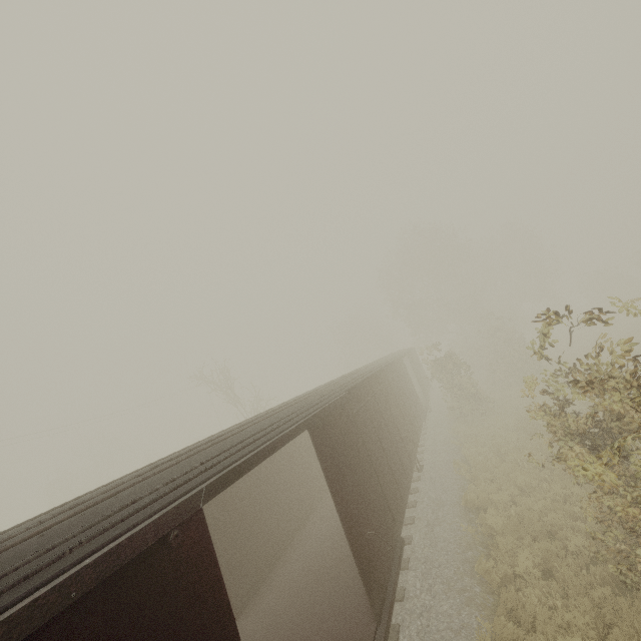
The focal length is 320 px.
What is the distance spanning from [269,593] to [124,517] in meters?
6.41

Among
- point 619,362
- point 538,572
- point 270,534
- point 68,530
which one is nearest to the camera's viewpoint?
point 68,530

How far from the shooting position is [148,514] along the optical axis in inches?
107

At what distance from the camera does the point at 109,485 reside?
4121mm

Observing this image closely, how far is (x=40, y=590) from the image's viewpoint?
6.38 ft

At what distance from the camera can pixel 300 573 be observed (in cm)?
757

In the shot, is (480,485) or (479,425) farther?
(479,425)

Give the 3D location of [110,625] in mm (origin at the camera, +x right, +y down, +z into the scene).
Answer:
(-1447, 2104, 2211)

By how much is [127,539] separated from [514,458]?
14387 millimetres

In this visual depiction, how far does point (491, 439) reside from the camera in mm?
15641

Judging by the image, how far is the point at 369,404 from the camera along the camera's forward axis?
9.78 metres

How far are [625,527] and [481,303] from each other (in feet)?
109

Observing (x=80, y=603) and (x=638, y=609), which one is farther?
(x=638, y=609)

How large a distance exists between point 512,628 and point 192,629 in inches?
259

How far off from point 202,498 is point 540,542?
9.00 meters

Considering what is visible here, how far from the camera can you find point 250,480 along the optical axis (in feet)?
28.8

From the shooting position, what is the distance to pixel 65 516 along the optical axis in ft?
9.87

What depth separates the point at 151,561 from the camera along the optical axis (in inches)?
103

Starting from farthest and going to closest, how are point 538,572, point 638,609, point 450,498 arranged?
1. point 450,498
2. point 538,572
3. point 638,609

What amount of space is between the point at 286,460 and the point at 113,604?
879 centimetres

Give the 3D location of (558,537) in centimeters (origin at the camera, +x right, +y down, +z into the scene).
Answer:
(593, 540, 799)

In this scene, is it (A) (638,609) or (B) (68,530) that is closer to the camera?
(B) (68,530)
